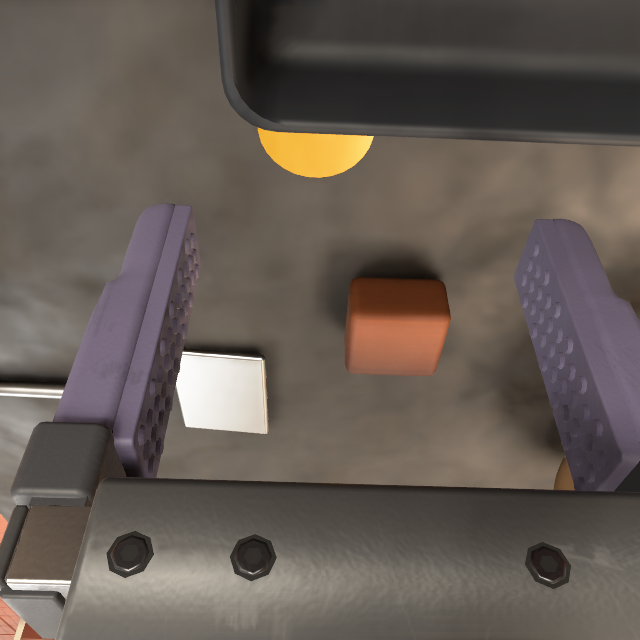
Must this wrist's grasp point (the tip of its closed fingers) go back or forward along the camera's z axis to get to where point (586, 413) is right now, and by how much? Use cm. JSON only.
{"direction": "back", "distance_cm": 3.2}

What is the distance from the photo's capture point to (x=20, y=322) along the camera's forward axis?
0.21m

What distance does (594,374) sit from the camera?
0.317ft

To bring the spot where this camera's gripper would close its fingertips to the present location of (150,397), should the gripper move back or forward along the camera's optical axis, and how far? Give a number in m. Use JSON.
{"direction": "back", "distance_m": 0.035}

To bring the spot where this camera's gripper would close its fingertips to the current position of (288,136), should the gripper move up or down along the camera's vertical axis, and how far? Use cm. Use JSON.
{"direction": "up", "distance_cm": 2.8}

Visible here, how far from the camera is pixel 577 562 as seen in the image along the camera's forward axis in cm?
6.5

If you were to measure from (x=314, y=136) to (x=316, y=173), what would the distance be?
11mm

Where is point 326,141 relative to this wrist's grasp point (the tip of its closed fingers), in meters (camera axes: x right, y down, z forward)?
(-0.007, -0.027, 0.019)

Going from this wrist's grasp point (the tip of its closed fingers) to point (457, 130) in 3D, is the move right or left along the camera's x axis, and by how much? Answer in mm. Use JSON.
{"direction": "right", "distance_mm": 17}

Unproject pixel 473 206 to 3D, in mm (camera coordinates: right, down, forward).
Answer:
(43, -32, 169)

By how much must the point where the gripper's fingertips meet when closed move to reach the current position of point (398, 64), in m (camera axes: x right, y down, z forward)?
(0.008, -0.038, 0.000)

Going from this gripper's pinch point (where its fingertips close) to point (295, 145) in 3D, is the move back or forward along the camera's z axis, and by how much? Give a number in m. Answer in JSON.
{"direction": "forward", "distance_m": 0.020}

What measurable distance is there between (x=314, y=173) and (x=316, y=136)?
1.1 cm

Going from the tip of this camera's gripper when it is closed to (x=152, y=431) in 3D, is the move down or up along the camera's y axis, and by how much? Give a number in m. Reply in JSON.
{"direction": "down", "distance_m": 0.034}

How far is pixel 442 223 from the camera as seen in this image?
0.17 m

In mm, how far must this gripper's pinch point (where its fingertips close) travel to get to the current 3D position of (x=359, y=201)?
43

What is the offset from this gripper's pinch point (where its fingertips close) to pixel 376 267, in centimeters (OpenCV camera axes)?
(0.9, 0.0, 5.8)

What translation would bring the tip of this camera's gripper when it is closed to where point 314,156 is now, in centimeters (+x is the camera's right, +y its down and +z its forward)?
(-1.0, -2.4, 2.2)

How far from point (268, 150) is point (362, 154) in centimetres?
2.3

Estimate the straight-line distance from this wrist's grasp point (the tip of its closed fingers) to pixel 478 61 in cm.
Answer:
4.6
